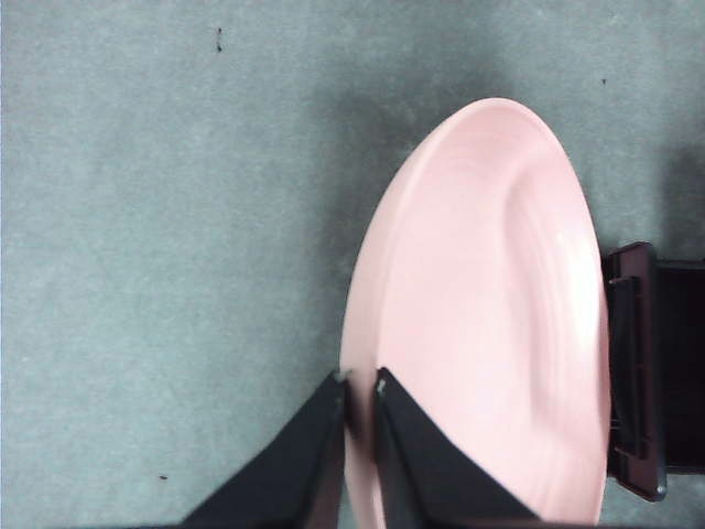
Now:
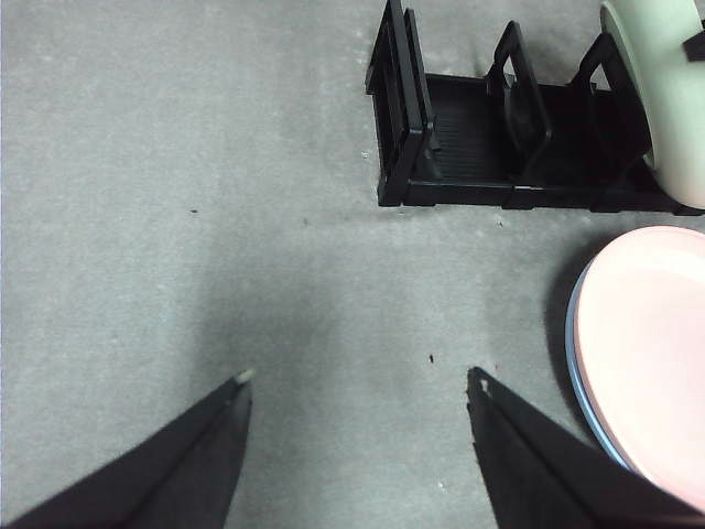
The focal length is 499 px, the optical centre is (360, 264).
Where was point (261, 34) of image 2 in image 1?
[267, 173]
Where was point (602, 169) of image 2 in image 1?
out of view
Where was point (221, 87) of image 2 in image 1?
[207, 273]
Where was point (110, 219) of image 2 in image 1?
[67, 488]
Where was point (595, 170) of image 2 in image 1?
out of view
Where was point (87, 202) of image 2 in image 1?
[42, 462]
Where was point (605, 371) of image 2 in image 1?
out of view
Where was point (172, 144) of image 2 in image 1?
[140, 373]
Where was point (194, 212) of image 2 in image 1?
[162, 476]
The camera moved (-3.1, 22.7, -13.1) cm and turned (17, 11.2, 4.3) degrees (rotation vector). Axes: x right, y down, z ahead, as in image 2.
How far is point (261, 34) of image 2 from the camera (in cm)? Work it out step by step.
Match in image 1: (267, 173)
Lens distortion: small
Corrected for the turn = (267, 173) rotated by (-17, -11.2, -4.3) degrees = (160, 333)
Disparity in y = 333 − 34 = 299 px
Pixels from centre = 333 − 264 = 69 px
Depth = (focal length × move down − pixels from centre × move ahead) ÷ disparity = (499 × 22.7 − 69 × (-13.1)) ÷ 299 = (11327.3 − (-903.9)) ÷ 299 = 12231.2 ÷ 299 = 40.9 cm
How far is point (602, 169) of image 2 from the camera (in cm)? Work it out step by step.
Match in image 1: out of view, so can't triangulate
Estimated depth ≈ 38.8 cm
